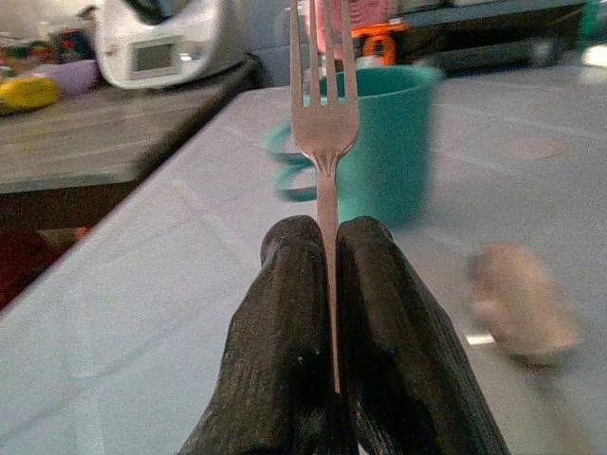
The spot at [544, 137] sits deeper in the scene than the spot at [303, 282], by 275 mm.
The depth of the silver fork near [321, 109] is 132 mm.
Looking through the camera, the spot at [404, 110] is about 203 mm away.
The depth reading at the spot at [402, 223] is 251 mm.
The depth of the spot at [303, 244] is 80 mm.
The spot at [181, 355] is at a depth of 192 mm.
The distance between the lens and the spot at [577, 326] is 173 mm.
